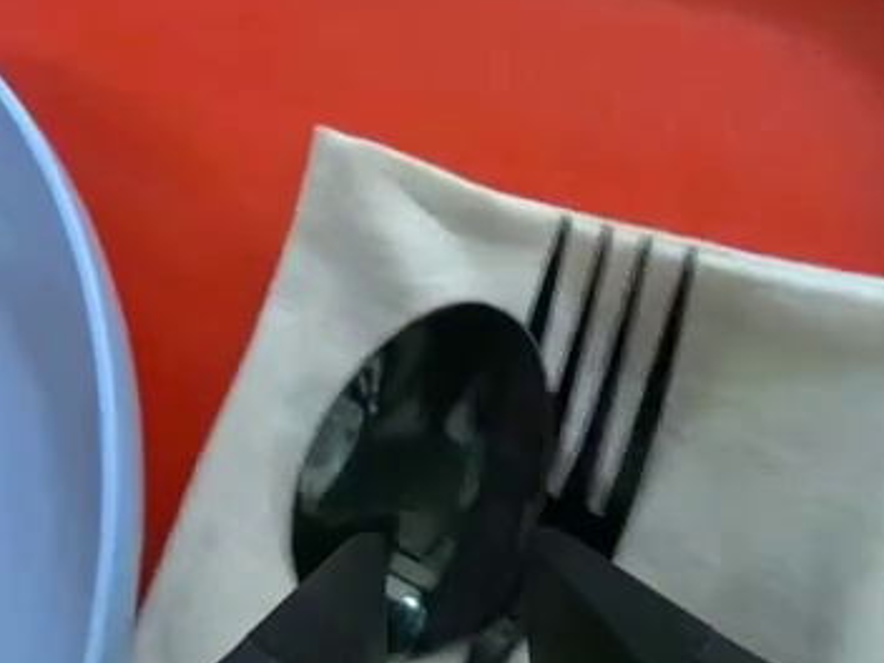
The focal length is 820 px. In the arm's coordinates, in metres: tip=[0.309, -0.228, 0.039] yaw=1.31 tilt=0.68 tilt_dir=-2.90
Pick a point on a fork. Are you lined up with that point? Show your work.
Fork: pixel (596, 523)
Where the gripper would land, going straight down: (503, 573)
Gap right in the image ≈ 0.015 m
Gap up in the image ≈ 0.008 m
Image right, in the arm's axes = (cos(yaw), sin(yaw)) = (cos(1.31), sin(1.31)) = (0.258, 0.966)
Image up, in the arm's axes = (-sin(yaw), cos(yaw)) = (-0.966, 0.258)
Move = gap right × image right + gap up × image up = 0.015 × (0.258, 0.966) + 0.008 × (-0.966, 0.258) = (-0.004, 0.017) m
New position = tip + move = (0.309, -0.228) + (-0.004, 0.017) = (0.305, -0.211) m
Distance to move = √((-0.004)² + 0.017²) = 0.017 m
Lined up (within 0.02 m)? 0.017 < 0.02, so yes
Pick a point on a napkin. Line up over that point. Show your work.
Napkin: pixel (847, 370)
Where the gripper would land, going straight down: (503, 573)
Gap right in the image ≈ 0.053 m
Gap up in the image ≈ 0.029 m
Image right, in the arm's axes = (cos(yaw), sin(yaw)) = (cos(1.31), sin(1.31)) = (0.258, 0.966)
Image up, in the arm's axes = (-sin(yaw), cos(yaw)) = (-0.966, 0.258)
Move = gap right × image right + gap up × image up = 0.053 × (0.258, 0.966) + 0.029 × (-0.966, 0.258) = (-0.014, 0.059) m
New position = tip + move = (0.309, -0.228) + (-0.014, 0.059) = (0.295, -0.169) m
Distance to move = √((-0.014)² + 0.059²) = 0.061 m
Lined up before moving (within 0.02 m)? 0.061 ≥ 0.02, so no
